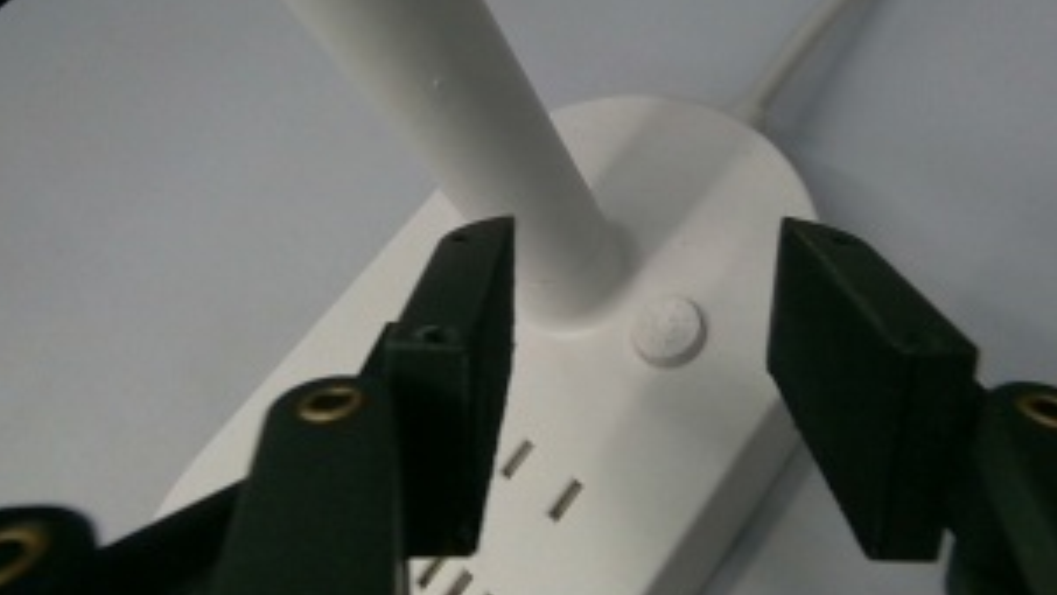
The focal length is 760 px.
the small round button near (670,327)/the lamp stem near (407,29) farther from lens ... small round button
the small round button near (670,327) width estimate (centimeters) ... 1.3
